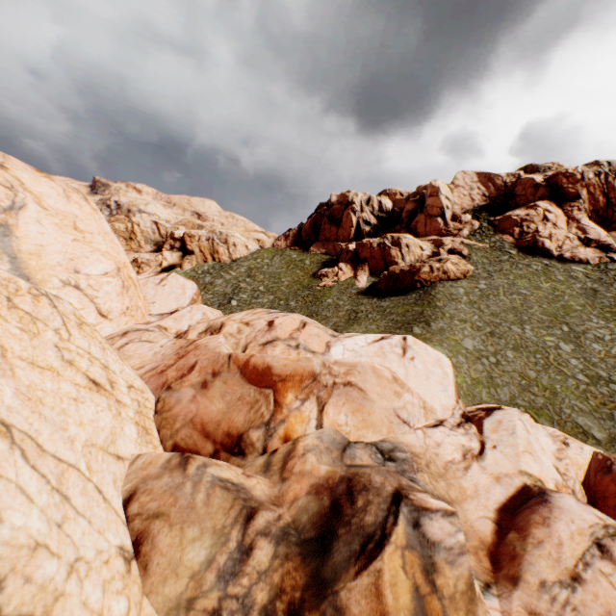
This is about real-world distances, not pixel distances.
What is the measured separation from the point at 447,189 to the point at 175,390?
54769mm

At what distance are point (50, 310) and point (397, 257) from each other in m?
42.7

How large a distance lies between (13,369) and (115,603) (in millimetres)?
3960

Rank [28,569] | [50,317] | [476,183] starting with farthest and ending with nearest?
[476,183]
[50,317]
[28,569]

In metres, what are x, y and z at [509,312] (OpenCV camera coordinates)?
(21.22, 0.46, 32.41)

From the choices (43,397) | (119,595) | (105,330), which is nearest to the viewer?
(119,595)

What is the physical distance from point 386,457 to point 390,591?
12.7 feet

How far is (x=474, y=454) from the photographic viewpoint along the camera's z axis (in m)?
8.98

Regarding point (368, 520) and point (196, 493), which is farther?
point (196, 493)

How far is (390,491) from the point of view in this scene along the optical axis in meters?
5.57

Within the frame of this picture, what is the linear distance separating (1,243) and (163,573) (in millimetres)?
12272

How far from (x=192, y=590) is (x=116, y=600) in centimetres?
108

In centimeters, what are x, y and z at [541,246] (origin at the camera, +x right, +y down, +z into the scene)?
(3157, -827, 4166)

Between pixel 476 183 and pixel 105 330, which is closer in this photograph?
pixel 105 330

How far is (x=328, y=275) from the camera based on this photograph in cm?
4697

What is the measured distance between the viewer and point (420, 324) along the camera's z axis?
98.1ft

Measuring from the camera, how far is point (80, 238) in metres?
14.4

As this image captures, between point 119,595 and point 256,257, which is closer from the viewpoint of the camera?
point 119,595

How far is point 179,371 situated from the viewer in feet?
32.8

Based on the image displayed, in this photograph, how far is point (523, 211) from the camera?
46938 mm

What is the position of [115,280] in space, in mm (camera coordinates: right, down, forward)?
(-9507, -1358, 15250)

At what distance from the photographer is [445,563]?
470 cm

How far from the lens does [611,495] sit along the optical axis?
988 centimetres
